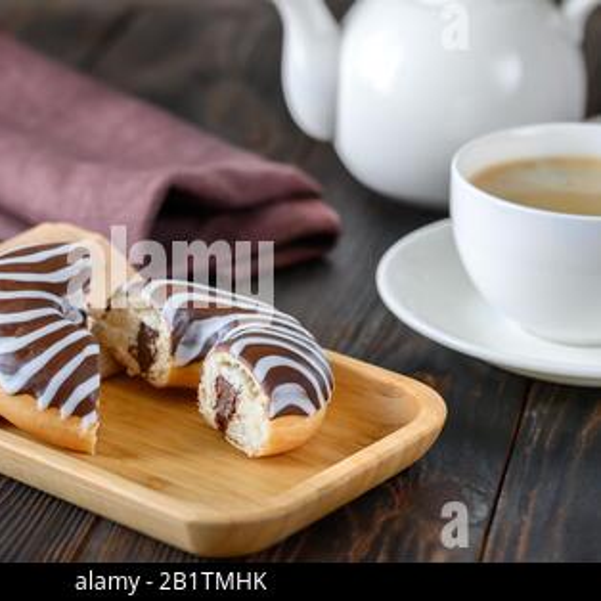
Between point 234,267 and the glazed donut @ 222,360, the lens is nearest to the glazed donut @ 222,360.
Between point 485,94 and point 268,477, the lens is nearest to point 268,477.
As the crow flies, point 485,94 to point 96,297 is 22.7 cm.
